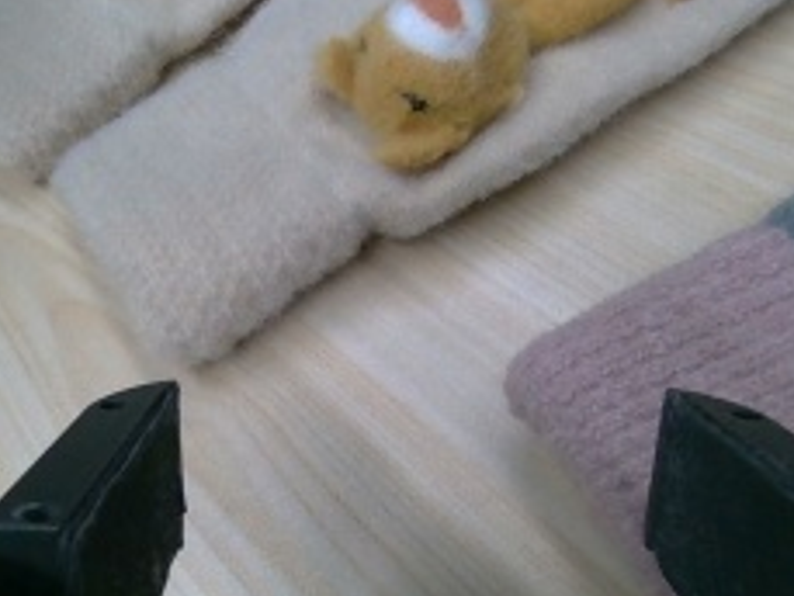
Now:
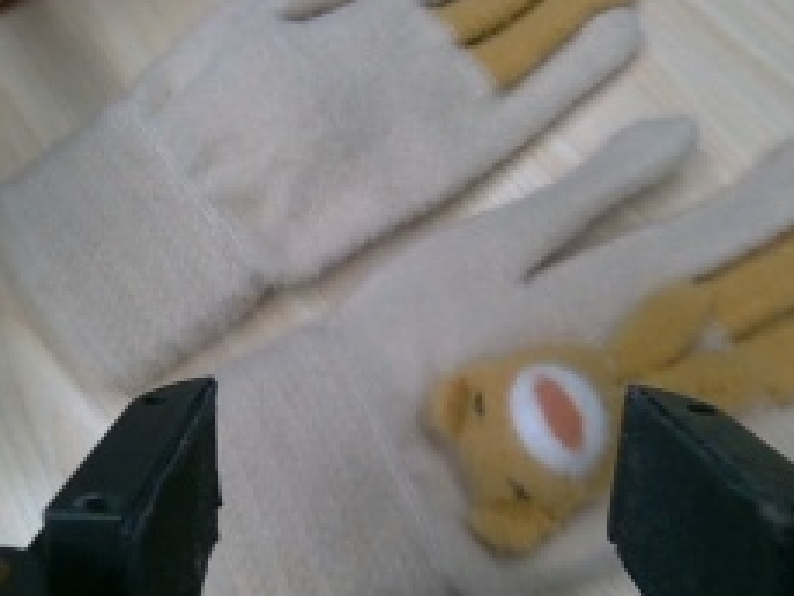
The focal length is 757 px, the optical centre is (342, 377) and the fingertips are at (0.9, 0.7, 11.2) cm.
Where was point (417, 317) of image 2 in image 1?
[303, 19]
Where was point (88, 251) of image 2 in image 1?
out of view
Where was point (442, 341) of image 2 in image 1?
[328, 27]
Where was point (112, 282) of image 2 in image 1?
[10, 68]
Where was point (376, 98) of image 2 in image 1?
out of view
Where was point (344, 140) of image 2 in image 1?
out of view
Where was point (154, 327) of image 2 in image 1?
[53, 96]
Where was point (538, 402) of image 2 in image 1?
[412, 1]
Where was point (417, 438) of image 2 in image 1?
[315, 111]
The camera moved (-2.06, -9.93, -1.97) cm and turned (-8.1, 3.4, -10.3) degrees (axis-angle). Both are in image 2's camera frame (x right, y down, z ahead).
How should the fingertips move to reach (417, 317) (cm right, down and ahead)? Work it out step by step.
In image 1: (303, 19)
Lens distortion: small
With the camera's turn undone = (303, 19) rotated by (8.1, -3.4, 10.3) degrees = (333, -128)
Parallax in y = -128 - 317 = -445 px
Pixels from centre = -128 - 377 = -505 px
Depth = (focal length · move down - pixels from centre · move ahead) / parallax = (757 · (-9.93) - (-505) · (-1.97)) / (-445) = (-7517.01 - 994.85) / (-445) = -8511.86 / (-445) = 19.1 cm
Right of the camera = (x - centre x) · depth / focal length = (417 - 342) · 19.1 / 757 = 1.9 cm
Down from the camera = (y - centre y) · depth / focal length = (317 - 377) · 19.1 / 757 = -1.5 cm
Offset = (right, down, depth) - fingertips = (1.9, -1.5, 19.1) - (0.9, 0.7, 11.2) = (1.0, -2.2, 7.9) cm
Between the fingers? no
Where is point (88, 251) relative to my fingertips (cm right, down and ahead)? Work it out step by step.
In image 1: out of view, so can't triangulate
Depth ≈ 20.4 cm
Right of the camera = (x - centre x) · depth / focal length = (88 - 342) · 20.4 / 757 = -6.8 cm
Down from the camera = (y - centre y) · depth / focal length = (251 - 377) · 20.4 / 757 = -3.4 cm
Offset = (right, down, depth) - fingertips = (-6.8, -3.4, 20.4) - (0.9, 0.7, 11.2) = (-7.7, -4.1, 9.2) cm
Between the fingers? no
